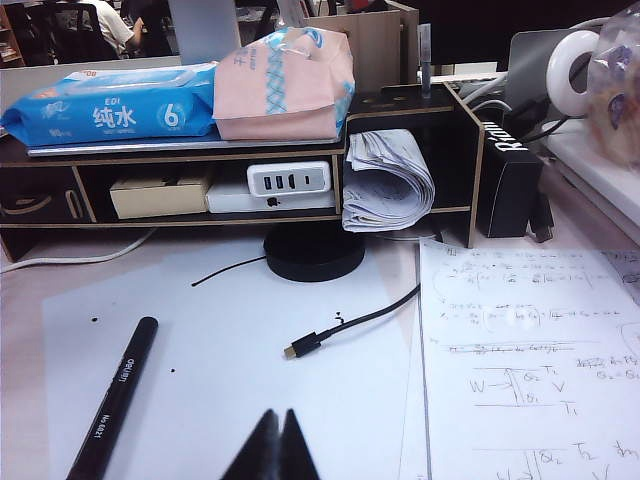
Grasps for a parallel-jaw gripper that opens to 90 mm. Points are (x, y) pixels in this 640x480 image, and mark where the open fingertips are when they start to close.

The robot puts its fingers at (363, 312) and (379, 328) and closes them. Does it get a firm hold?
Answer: Yes

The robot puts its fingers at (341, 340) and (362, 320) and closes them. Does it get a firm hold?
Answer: No

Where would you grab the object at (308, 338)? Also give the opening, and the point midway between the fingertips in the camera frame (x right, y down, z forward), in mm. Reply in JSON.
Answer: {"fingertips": [[343, 320], [361, 340]], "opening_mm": 27, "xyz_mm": [20, 69, 344]}

